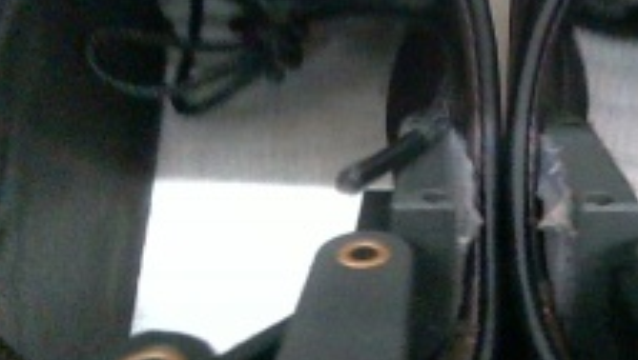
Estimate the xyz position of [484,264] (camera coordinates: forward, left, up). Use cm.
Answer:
(8.3, -2.2, -1.1)

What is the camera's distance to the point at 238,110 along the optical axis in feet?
0.74

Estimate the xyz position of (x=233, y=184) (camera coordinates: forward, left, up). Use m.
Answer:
(0.212, 0.027, -0.001)

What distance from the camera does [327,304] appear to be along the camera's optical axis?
0.220 ft

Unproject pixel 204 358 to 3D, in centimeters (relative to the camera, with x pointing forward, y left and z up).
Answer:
(6.4, 1.1, -1.7)

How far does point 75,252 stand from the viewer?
16.0 centimetres

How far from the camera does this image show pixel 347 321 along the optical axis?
0.06 m

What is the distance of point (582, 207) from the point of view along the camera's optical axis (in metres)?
0.07

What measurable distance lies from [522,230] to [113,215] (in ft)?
0.43

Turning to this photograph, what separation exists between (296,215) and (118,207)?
0.166 ft

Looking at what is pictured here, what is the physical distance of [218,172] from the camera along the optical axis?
21.5 cm

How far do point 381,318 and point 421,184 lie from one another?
2.7cm

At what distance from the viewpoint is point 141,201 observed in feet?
0.67

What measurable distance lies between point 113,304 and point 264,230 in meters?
0.05

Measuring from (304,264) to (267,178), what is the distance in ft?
0.11

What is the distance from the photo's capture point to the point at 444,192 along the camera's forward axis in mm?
83

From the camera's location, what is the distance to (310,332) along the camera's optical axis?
0.06 metres
